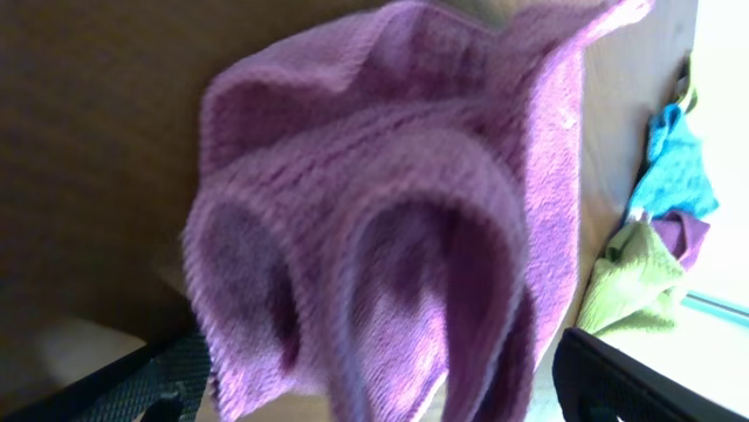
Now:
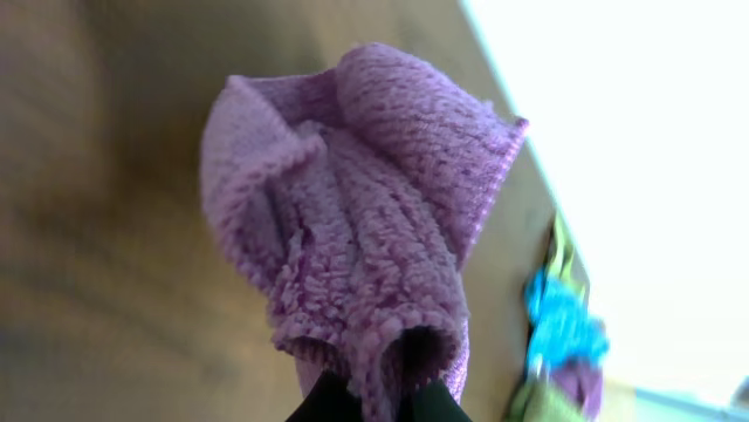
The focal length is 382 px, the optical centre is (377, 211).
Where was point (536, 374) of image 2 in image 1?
[636, 218]
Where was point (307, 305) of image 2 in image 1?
moved
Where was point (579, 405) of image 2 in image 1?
[677, 255]
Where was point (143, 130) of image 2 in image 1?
out of view
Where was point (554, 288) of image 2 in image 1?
[683, 125]
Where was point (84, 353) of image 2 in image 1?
out of view
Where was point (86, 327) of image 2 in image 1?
out of view
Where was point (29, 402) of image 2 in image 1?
out of view
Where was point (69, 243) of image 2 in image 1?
out of view
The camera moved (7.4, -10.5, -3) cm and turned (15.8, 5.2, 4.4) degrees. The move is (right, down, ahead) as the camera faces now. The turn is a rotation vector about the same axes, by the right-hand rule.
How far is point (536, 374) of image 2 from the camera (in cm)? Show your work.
Same point in image 1: (636, 218)
Lens distortion: small
Without the rotation = (636, 218) rotated by (-15.8, -5.2, -4.4) degrees = (600, 304)
Shift in y = 304 - 374 = -70 px
Pixels from centre = 304 - 211 = 93 px
Depth = (focal length × move down - pixels from centre × move ahead) / shift = (382 × (-10.5) - 93 × (-3)) / (-70) = (-4011 - (-279)) / (-70) = -3732 / (-70) = 53.3 cm
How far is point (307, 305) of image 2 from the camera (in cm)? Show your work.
Same point in image 1: it moved, so can't triangulate
Depth ≈ 7.6 cm
